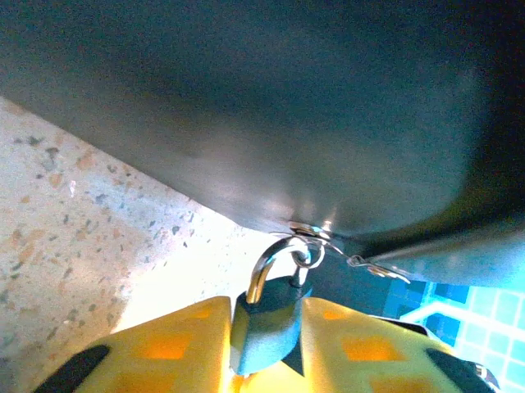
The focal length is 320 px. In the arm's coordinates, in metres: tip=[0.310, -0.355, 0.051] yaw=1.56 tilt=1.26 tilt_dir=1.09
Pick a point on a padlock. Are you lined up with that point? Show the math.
Padlock: at (267, 321)
Going straight down, the gripper lands at: (266, 313)
Offset right in the image ≈ -0.004 m
Offset up in the image ≈ 0.007 m (measured in the arm's xy plane; from this camera angle, the point appears below the landing spot)
Image right, in the arm's axes = (cos(yaw), sin(yaw)) = (cos(1.56), sin(1.56)) = (0.011, 1.000)
Image up, in the arm's axes = (-sin(yaw), cos(yaw)) = (-1.000, 0.011)
Move = offset right * image right + offset up * image up = -0.004 * (0.011, 1.000) + 0.007 * (-1.000, 0.011) = (-0.007, -0.004) m
New position = tip + move = (0.310, -0.355) + (-0.007, -0.004) = (0.303, -0.359) m
Length of the move = sqrt((-0.007)^2 + (-0.004)^2) = 0.008 m
Lined up (within 0.02 m)? 0.008 < 0.02, so yes
